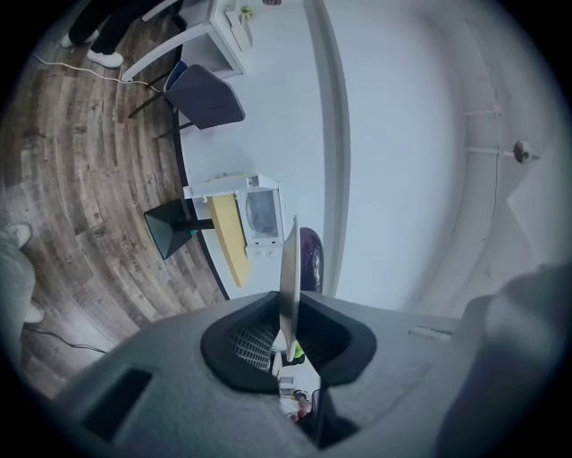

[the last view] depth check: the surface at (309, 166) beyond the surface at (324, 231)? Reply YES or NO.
NO

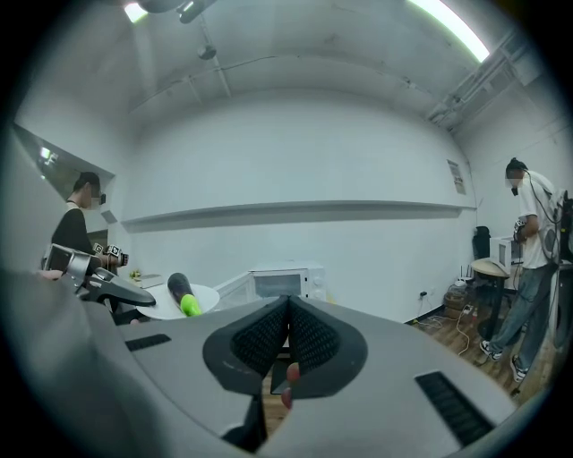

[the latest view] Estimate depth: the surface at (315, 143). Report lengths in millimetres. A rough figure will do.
1164 mm

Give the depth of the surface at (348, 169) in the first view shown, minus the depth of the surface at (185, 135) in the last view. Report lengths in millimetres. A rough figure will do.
-289 mm

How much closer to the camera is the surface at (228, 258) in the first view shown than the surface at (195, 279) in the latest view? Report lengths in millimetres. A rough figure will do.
544 mm

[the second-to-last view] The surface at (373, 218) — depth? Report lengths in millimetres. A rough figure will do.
1020 mm

